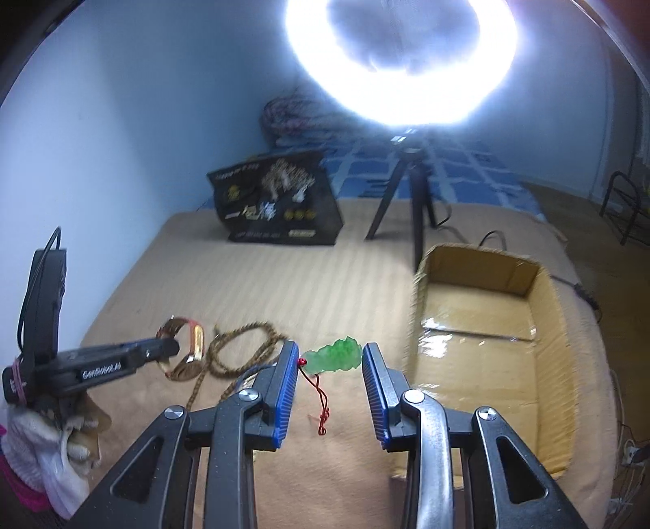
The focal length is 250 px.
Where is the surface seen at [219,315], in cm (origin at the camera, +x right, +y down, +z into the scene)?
(-16.5, 4.9, 35.5)

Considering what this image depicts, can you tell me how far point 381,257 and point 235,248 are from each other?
0.926ft

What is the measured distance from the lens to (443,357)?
0.25 meters

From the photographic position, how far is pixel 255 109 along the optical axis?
90.6cm

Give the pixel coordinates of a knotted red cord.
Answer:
(323, 399)

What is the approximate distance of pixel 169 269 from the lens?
1.524 ft

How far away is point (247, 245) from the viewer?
1.547 ft

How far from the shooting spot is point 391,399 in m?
0.08

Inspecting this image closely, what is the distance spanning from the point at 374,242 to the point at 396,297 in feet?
0.41

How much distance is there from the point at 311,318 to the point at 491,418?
10.84 inches

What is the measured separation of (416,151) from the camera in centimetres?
27.8

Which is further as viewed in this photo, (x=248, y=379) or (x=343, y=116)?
(x=343, y=116)

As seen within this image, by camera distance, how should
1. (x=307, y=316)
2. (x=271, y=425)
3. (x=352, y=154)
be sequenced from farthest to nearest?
(x=352, y=154)
(x=307, y=316)
(x=271, y=425)

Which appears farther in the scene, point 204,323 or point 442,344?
point 204,323

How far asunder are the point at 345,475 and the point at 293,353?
167 millimetres

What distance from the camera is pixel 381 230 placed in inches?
17.18

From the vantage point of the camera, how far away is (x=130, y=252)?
507mm

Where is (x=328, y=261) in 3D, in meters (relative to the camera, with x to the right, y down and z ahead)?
(0.001, -0.035, 0.401)

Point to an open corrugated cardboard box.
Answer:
[548, 366]
